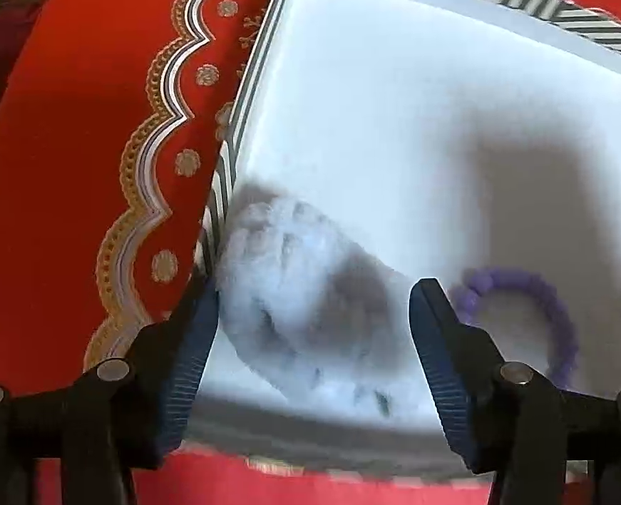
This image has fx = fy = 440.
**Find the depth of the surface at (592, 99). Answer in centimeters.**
roughly 20.4 cm

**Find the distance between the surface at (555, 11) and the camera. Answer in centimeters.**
roughly 18.3 cm

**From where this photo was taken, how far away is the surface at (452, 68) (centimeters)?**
roughly 19.7 cm

